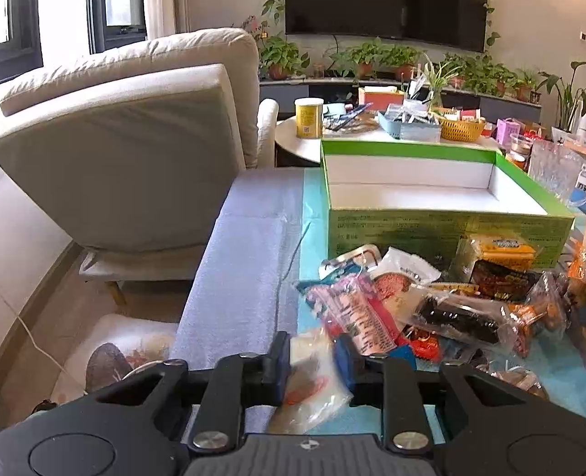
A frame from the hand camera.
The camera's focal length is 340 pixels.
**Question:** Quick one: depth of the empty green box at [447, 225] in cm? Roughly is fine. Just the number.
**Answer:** 29

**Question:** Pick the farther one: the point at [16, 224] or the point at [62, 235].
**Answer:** point at [62, 235]

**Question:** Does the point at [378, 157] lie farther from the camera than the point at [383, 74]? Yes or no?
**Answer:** no

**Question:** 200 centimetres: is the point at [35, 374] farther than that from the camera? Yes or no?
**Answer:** no

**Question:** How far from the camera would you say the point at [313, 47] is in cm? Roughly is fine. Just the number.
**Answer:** 229

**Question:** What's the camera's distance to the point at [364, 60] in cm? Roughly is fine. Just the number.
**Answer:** 222

